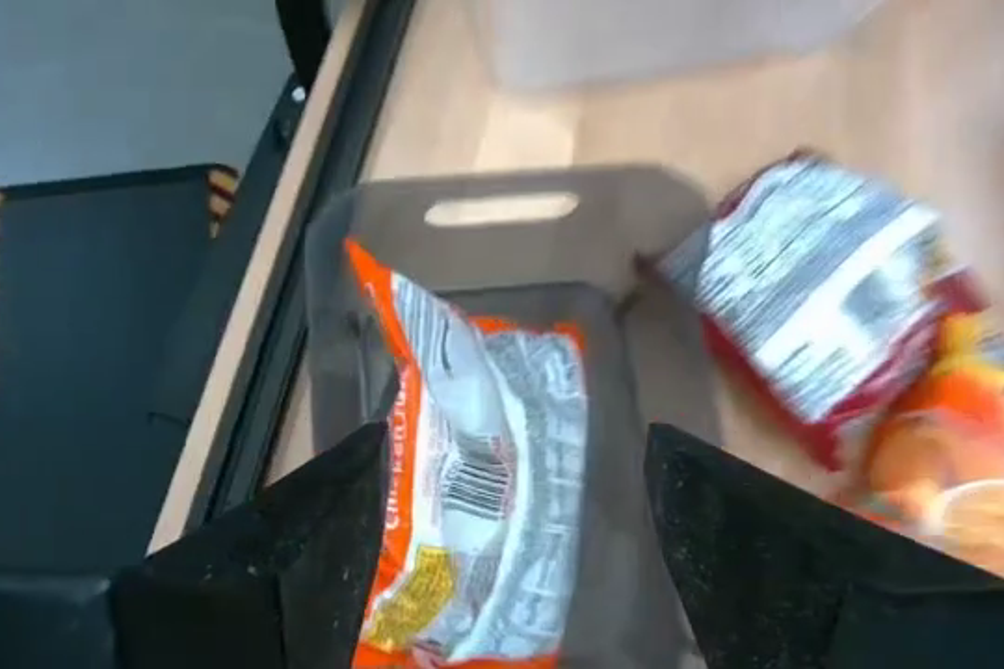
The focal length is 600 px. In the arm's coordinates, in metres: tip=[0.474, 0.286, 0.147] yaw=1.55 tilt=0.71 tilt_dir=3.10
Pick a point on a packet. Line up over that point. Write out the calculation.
Packet: at (956, 471)
Spot straight below the gripper: (480, 512)
Error right in the picture ≈ 0.180 m
Error up in the picture ≈ 0.013 m
Picture right, in the arm's axes = (cos(yaw), sin(yaw)) = (cos(1.55), sin(1.55)) = (0.021, 1.000)
Picture up, in the arm's axes = (-sin(yaw), cos(yaw)) = (-1.000, 0.021)
Move = error right × picture right + error up × picture up = 0.180 × (0.021, 1.000) + 0.013 × (-1.000, 0.021) = (-0.009, 0.180) m
Goal = tip + move = (0.474, 0.286) + (-0.009, 0.180) = (0.465, 0.466) m
Length of the move = √((-0.009)² + 0.180²) = 0.180 m
Lined up before the move (within 0.02 m)? 0.180 ≥ 0.02, so no
